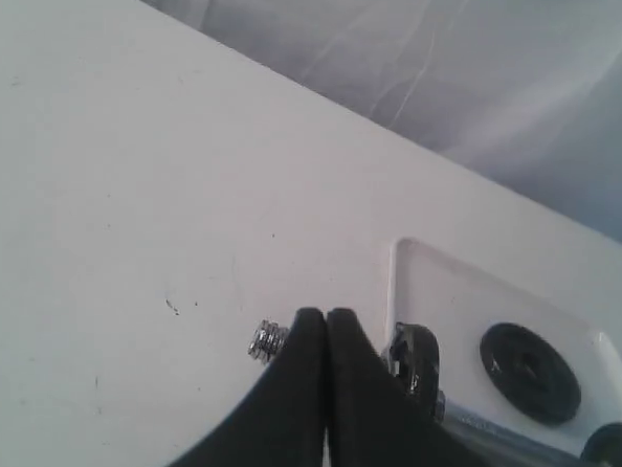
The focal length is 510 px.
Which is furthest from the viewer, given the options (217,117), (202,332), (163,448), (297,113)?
(297,113)

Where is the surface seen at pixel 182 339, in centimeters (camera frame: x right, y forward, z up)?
(-7.6, 31.2, -6.3)

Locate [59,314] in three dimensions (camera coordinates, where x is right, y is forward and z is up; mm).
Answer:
(-138, 291, -44)

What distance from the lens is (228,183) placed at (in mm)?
449

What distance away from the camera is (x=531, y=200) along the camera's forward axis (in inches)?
29.82

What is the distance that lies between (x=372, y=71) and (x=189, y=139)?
1.159 ft

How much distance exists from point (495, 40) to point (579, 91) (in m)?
0.136

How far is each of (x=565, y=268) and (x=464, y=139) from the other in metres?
0.242

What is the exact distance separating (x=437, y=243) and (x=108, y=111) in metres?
0.338

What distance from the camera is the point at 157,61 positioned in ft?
1.867

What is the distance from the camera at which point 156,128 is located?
464 millimetres

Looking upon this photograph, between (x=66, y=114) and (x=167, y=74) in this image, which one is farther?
(x=167, y=74)

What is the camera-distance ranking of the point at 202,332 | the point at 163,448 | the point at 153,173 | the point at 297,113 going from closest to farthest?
the point at 163,448 → the point at 202,332 → the point at 153,173 → the point at 297,113

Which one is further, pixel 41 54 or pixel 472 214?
pixel 472 214

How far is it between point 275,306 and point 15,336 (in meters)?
0.157

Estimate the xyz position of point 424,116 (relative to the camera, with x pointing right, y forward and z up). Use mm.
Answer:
(168, 754, 173)

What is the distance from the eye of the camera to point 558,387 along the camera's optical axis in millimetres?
419

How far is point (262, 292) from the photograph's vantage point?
36.7 centimetres

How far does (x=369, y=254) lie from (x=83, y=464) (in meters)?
0.280

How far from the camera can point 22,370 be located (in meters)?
0.262

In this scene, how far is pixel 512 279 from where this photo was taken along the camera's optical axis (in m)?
0.543

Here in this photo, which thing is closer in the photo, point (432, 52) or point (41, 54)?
point (41, 54)

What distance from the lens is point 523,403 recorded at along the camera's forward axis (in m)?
0.395
